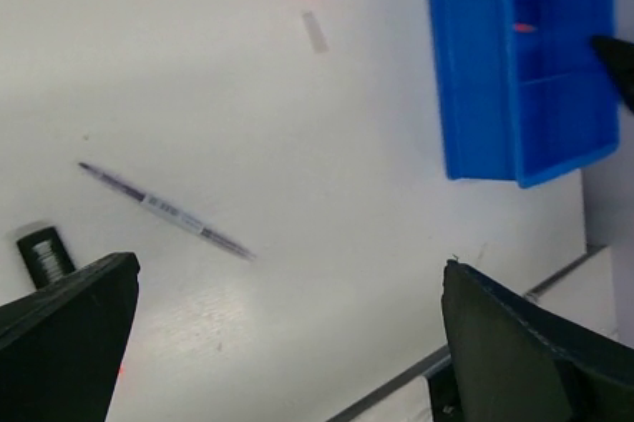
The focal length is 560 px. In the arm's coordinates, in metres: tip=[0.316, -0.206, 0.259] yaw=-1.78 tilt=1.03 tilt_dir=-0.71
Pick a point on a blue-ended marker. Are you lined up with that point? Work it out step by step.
Blue-ended marker: pixel (152, 202)
Going straight down, the gripper lands at: (50, 224)
Error right in the picture ≈ 0.063 m
Error up in the picture ≈ 0.013 m
Picture right, in the arm's axes = (cos(yaw), sin(yaw)) = (cos(-1.78), sin(-1.78)) = (-0.208, -0.978)
Picture up, in the arm's axes = (-sin(yaw), cos(yaw)) = (0.978, -0.208)
Move = error right × picture right + error up × picture up = 0.063 × (-0.208, -0.978) + 0.013 × (0.978, -0.208) = (0.000, -0.064) m
New position = tip + move = (0.316, -0.206) + (0.000, -0.064) = (0.316, -0.270) m
Length of the move = √(0.000² + (-0.064)²) = 0.064 m
Lined up (within 0.02 m)? 0.064 ≥ 0.02, so no
